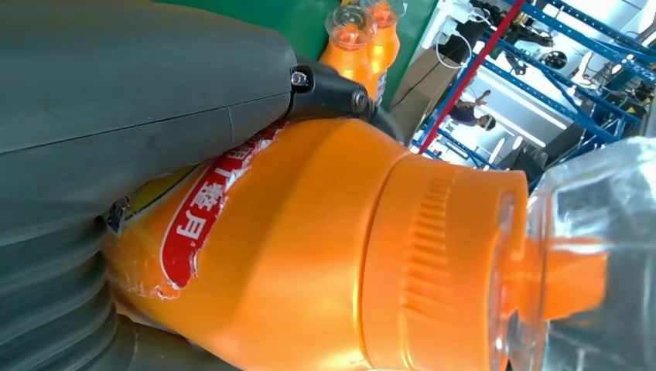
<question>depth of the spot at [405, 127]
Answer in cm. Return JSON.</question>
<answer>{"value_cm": 94}</answer>
